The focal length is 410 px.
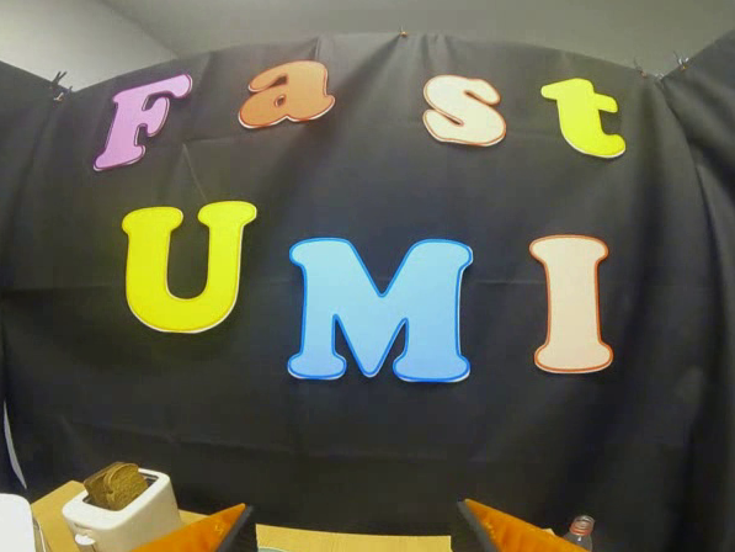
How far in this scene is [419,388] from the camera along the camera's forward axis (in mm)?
690

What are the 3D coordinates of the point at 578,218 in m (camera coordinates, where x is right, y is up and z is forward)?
(0.437, 0.153, 0.743)

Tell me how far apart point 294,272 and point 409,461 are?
46.2 cm

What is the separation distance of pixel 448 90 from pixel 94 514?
1136 mm

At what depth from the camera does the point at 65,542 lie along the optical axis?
38.6 cm

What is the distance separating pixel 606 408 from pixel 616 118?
0.790 m

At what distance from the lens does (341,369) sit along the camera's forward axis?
0.704 m

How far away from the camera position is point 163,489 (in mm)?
482

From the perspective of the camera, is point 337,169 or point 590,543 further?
point 337,169

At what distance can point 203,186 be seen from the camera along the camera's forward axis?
0.786m

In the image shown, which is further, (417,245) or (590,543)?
(417,245)

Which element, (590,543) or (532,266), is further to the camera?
(532,266)

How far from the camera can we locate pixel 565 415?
2.159 feet

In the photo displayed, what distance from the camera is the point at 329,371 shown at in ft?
2.311

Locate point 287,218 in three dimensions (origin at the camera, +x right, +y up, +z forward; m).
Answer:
(-0.155, 0.131, 0.765)

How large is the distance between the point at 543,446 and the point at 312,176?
0.761 meters

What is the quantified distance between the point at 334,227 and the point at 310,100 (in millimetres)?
362

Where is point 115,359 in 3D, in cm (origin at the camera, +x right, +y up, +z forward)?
(-55.7, -18.5, 72.7)

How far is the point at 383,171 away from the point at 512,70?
19.69 inches

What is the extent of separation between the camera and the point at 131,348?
73.0cm

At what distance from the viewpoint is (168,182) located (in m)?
0.792

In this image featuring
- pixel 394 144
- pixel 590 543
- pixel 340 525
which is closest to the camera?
pixel 590 543

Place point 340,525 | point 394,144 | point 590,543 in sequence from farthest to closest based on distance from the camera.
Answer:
point 394,144 → point 340,525 → point 590,543
